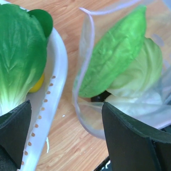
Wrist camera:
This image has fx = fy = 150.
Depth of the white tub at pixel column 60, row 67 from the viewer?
22.0 centimetres or so.
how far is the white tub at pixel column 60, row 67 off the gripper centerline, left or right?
About 1.0 centimetres left, I think.
